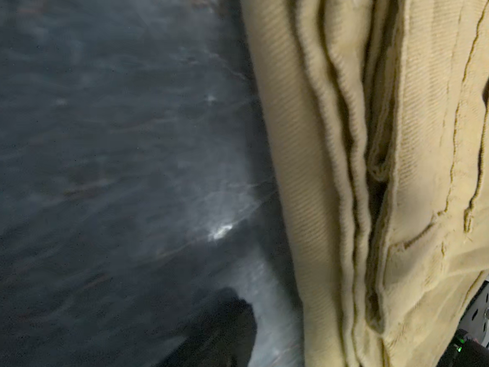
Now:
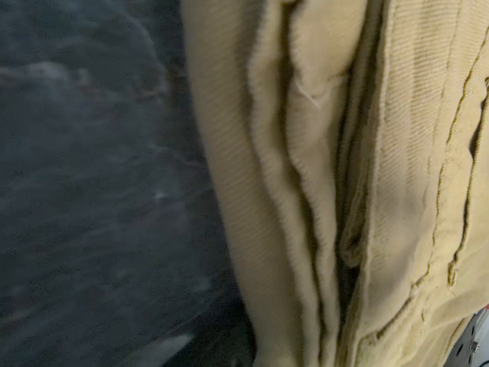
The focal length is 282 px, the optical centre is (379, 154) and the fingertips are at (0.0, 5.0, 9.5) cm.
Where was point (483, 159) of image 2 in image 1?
out of view
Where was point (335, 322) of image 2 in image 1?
[367, 221]
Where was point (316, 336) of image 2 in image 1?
[351, 231]
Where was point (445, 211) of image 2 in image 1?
[462, 152]
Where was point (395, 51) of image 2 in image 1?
out of view
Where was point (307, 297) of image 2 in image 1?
[344, 188]
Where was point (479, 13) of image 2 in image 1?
out of view
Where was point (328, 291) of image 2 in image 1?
[361, 188]
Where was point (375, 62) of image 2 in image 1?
out of view
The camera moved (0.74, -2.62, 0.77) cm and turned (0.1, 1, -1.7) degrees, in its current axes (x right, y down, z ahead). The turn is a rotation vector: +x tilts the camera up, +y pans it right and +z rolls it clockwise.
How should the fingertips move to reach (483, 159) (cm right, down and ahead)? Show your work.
Same point in image 1: out of view, so can't triangulate
Depth ≈ 15.3 cm
Right of the camera = (x - centre x) × depth / focal length = (483 - 379) × 15.3 / 282 = 5.6 cm
Down from the camera = (y - centre y) × depth / focal length = (159 - 154) × 15.3 / 282 = 0.3 cm
Offset = (right, down, depth) - fingertips = (5.6, 0.3, 15.3) - (0.0, 5.0, 9.5) = (5.6, -4.7, 5.8) cm
Between the fingers? no
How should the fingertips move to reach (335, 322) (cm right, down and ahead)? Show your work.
Same point in image 1: (367, 221)
Lens distortion: small
Corrected for the turn = (367, 221) rotated by (-0.1, -1, 1.7) degrees = (360, 221)
Parallax in y = 221 - 322 = -101 px
Pixels from centre = 221 - 154 = 67 px
Depth = (focal length × move down - pixels from centre × move ahead) / parallax = (282 × (-2.62) - 67 × 0.77) / (-101) = (-738.84 - 51.59) / (-101) = -790.43 / (-101) = 7.8 cm
Right of the camera ≈ -1.2 cm
Down from the camera ≈ 4.4 cm
Offset = (right, down, depth) - fingertips = (-1.2, 4.4, 7.8) - (0.0, 5.0, 9.5) = (-1.2, -0.6, -1.7) cm
Between the fingers? maybe
